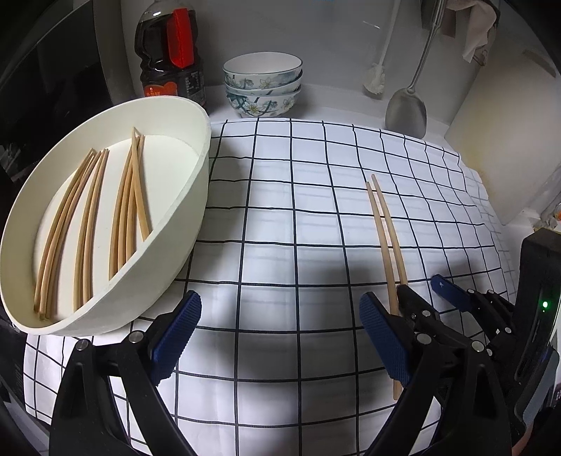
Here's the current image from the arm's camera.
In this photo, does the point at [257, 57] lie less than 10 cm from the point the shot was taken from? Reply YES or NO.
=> NO.
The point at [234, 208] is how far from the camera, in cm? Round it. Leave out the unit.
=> 21
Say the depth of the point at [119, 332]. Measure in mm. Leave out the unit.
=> 134
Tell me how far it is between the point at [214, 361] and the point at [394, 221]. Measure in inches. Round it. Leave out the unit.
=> 9
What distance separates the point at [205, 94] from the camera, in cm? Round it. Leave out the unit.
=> 32
